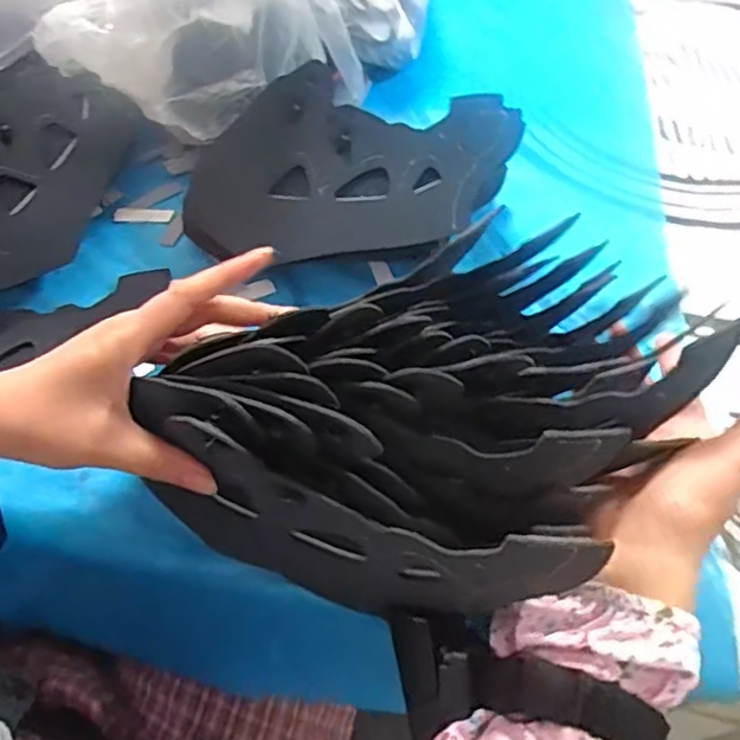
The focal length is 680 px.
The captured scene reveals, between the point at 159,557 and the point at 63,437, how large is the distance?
99 mm

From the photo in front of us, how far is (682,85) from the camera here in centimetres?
60.3

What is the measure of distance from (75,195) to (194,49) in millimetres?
135

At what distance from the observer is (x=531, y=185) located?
1.687ft

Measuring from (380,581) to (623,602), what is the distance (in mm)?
104

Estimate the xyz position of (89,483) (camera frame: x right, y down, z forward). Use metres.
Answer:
(-0.160, 0.062, 0.390)

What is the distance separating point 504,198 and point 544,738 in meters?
0.340

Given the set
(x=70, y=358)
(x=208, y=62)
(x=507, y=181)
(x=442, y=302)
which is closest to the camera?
(x=70, y=358)

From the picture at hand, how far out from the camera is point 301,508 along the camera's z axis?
0.313m

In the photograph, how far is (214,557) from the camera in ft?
1.244

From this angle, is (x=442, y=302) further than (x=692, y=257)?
No

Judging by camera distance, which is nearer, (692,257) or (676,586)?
(676,586)

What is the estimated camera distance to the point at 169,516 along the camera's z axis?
0.382 m

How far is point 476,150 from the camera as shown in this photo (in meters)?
0.451

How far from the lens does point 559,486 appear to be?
1.071 ft

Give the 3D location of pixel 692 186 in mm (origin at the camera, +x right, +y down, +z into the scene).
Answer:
(252, -149, 545)

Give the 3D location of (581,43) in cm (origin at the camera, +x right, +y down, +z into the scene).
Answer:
(20.3, -31.5, 62.9)

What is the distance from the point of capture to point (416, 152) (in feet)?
1.473

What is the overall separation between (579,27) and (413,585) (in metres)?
0.563

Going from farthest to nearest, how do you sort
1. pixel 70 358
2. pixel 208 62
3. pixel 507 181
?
pixel 507 181 → pixel 208 62 → pixel 70 358

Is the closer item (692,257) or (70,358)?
(70,358)

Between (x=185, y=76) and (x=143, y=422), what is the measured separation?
0.249 metres

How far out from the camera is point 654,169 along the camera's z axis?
1.805ft
